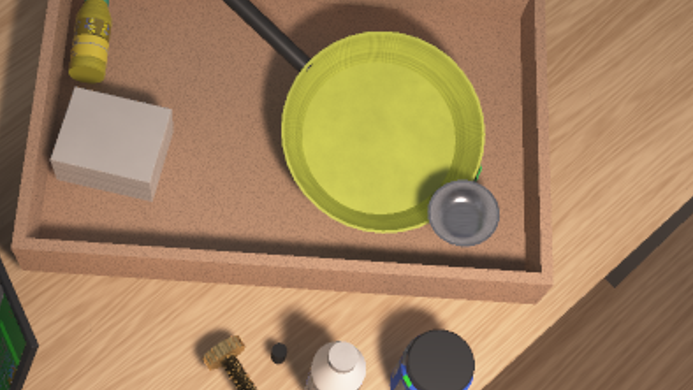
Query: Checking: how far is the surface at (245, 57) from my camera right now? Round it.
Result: 1.4 m
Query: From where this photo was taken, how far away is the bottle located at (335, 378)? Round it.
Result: 1.2 m
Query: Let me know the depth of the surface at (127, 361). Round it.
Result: 1.3 m
